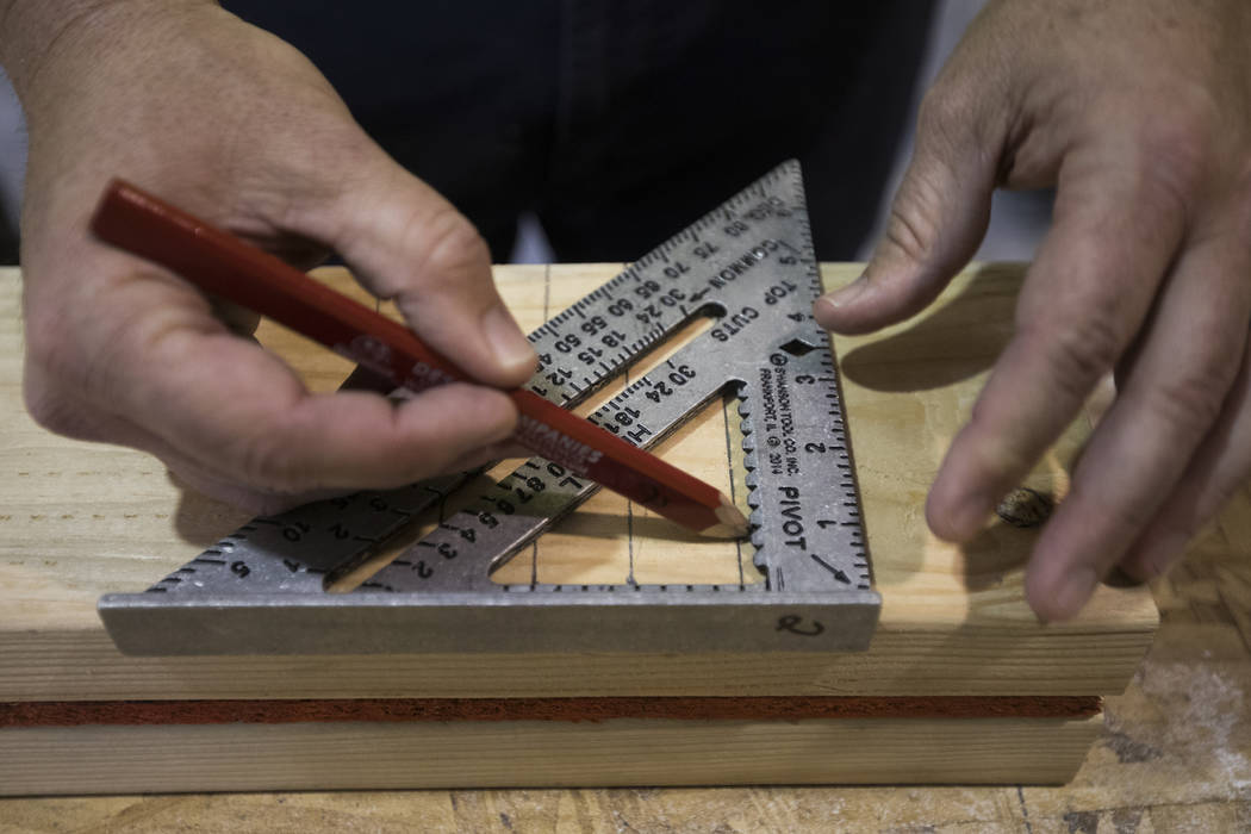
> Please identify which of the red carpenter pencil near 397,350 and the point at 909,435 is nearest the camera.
the red carpenter pencil near 397,350
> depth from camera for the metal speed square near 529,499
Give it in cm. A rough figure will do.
33 centimetres
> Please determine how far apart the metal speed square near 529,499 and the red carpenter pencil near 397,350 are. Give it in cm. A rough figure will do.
6 centimetres
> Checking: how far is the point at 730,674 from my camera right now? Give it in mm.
330 millimetres
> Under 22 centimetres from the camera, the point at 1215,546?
no
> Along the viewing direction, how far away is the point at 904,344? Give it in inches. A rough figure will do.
15 inches
